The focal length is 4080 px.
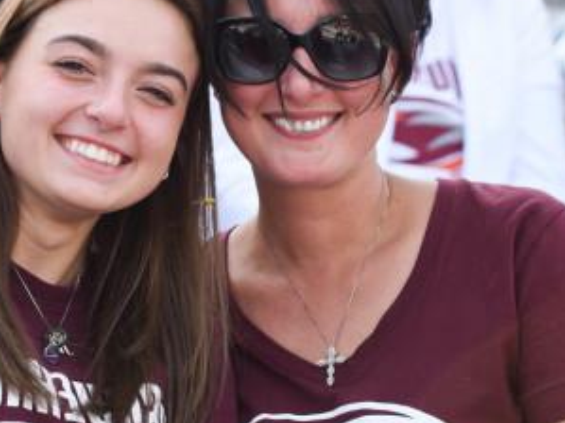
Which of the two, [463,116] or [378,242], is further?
[463,116]

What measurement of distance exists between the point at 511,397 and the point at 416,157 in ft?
8.83

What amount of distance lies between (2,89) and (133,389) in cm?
48

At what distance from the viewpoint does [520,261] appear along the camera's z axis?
5.48 m

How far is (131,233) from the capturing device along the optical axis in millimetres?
5690

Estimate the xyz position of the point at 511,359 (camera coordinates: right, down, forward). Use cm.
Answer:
(30, 20, 540)

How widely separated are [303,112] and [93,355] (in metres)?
0.47

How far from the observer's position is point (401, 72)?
18.4 feet

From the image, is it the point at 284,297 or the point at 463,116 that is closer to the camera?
the point at 284,297

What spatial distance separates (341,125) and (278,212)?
0.26 m

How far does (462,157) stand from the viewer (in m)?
8.03

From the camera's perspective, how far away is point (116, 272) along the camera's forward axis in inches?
220

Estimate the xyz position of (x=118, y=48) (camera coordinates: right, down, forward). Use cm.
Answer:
(-22, -22, 540)

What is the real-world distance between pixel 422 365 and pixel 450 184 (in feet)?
1.46

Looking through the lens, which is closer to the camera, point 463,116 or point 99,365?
point 99,365

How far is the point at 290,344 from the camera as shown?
556cm

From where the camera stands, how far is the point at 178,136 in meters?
5.65

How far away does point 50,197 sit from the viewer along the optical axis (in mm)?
5381

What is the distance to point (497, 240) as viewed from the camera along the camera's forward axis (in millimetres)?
5514

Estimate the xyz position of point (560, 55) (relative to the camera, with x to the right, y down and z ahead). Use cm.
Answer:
(68, -38, 997)

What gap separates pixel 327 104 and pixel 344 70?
6 cm
